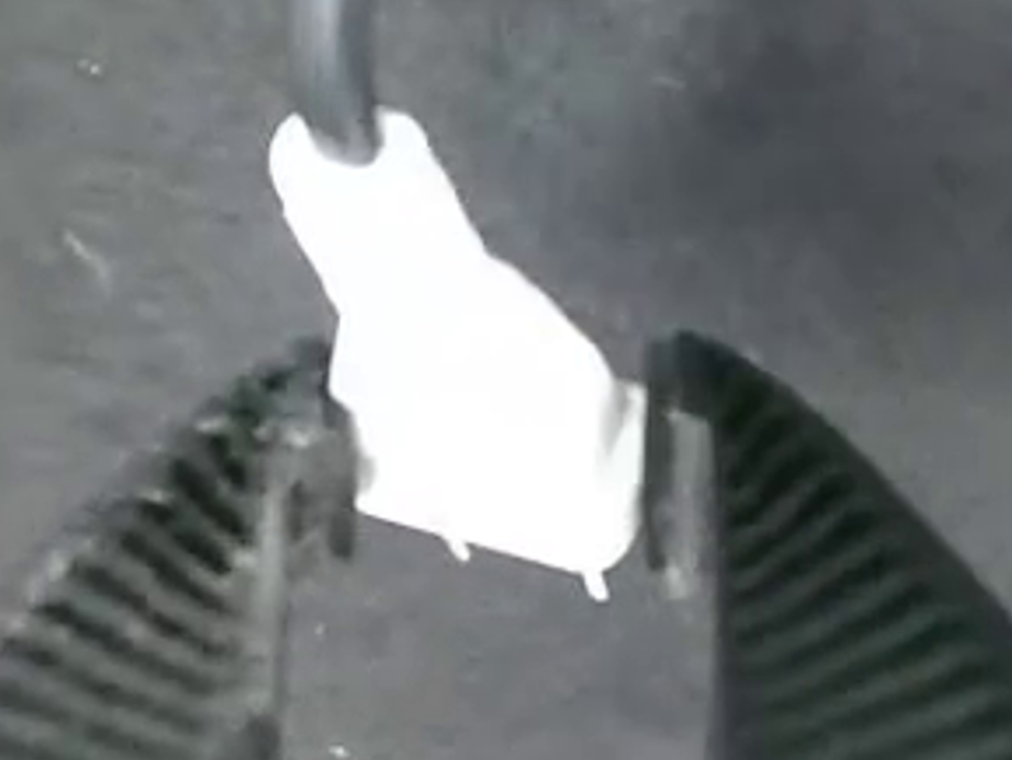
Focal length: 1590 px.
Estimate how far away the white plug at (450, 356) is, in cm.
12.1
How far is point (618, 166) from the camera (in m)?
0.145
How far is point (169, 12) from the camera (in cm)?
14.0
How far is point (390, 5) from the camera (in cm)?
13.7
